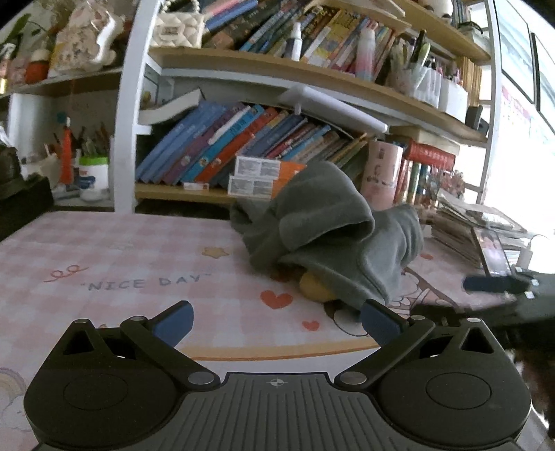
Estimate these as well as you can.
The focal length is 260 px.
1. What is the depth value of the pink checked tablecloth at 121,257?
About 0.294 m from the camera.
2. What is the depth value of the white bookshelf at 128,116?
About 0.376 m from the camera.
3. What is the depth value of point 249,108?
About 0.499 m from the camera.
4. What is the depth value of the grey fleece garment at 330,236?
About 0.272 m from the camera.
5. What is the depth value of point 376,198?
About 0.551 m from the camera.
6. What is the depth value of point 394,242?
About 0.291 m from the camera.
